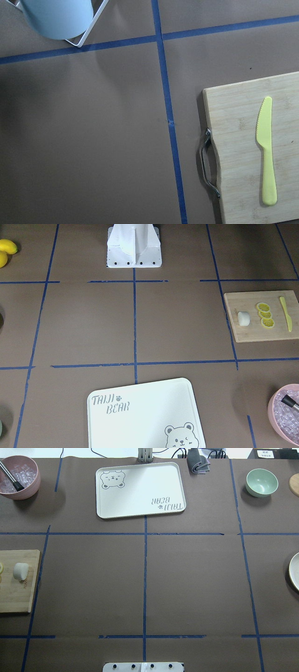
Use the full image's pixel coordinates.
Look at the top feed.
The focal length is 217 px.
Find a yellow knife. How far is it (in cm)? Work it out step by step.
Location: (265, 149)
Edge pixels: (263, 101), (268, 205)
Span in pixels = √((268 - 263)² + (205 - 101)²) = 104 px
Real span ≈ 16.8 cm
Depth = focal length × real span / span in pixels = 217 × 16.8 / 104 = 35.1 cm
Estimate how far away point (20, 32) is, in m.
0.329
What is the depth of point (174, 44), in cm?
33.8
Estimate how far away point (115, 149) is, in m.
0.349
